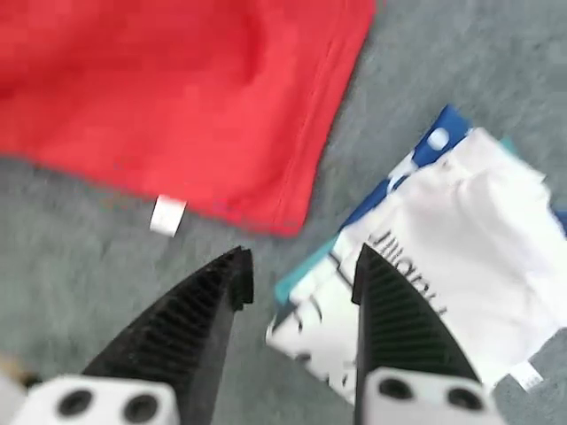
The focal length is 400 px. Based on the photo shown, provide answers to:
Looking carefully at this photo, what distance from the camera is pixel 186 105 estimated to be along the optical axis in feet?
0.71

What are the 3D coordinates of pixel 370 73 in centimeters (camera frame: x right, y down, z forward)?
(5.6, -8.2, 24.6)

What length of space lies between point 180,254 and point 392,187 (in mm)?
137

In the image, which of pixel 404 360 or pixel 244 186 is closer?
pixel 404 360

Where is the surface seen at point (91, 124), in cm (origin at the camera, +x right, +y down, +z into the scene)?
(-9.6, -4.3, 20.8)

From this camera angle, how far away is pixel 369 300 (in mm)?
109

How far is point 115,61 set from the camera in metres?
0.20

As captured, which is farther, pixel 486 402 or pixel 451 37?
pixel 451 37

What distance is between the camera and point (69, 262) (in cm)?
23.8

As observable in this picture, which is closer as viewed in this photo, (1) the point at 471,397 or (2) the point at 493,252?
(1) the point at 471,397

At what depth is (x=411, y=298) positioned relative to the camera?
0.11 m

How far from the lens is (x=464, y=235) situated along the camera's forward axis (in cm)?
21.2

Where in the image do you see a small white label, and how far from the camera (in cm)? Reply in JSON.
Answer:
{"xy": [166, 215], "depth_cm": 22.6}

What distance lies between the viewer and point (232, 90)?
22.0 cm

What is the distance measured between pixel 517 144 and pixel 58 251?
1.010 feet

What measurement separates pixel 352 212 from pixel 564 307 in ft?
0.44

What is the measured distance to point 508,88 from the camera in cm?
27.1

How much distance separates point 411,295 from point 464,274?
143mm
